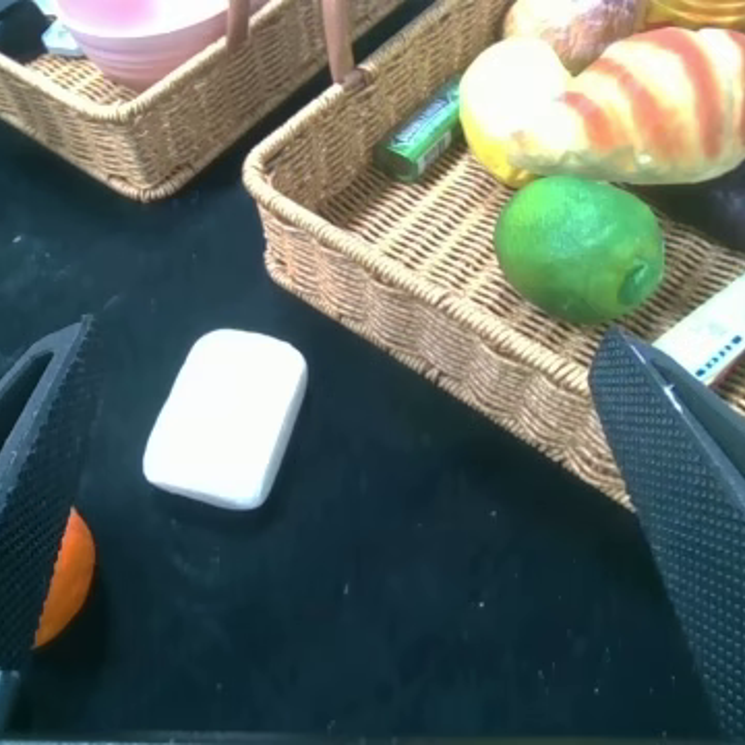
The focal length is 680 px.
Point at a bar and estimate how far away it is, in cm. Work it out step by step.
Position in the image: (230, 414)
Opposite edges: (198, 499), (254, 331)
Size in the image = √((254 - 198)² + (499 - 331)²) = 177 px
Real size ≈ 8.8 cm
Depth = focal length · real size / size in the image = 680 · 8.8 / 177 = 33.8 cm
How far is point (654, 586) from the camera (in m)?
0.28
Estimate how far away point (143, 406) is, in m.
0.35
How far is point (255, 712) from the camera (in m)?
0.27
